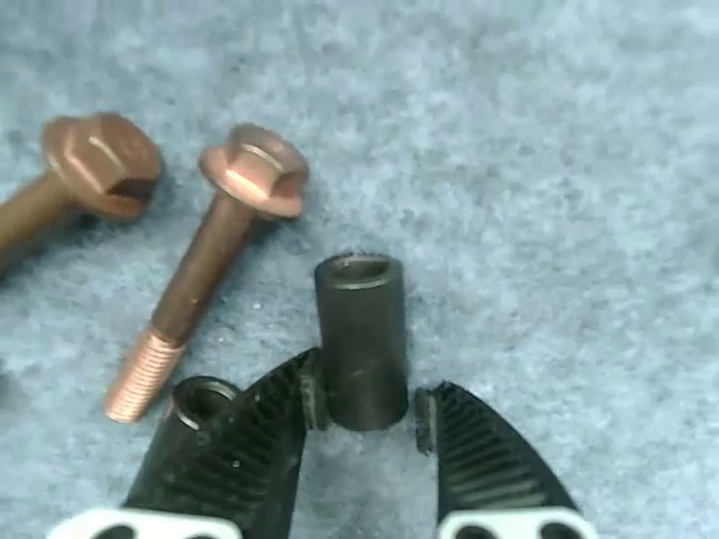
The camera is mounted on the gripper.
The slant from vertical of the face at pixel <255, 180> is 70°.
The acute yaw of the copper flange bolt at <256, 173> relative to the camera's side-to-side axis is 61°.
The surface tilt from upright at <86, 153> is 78°.
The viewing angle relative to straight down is 23°.
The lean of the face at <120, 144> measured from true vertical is 15°.
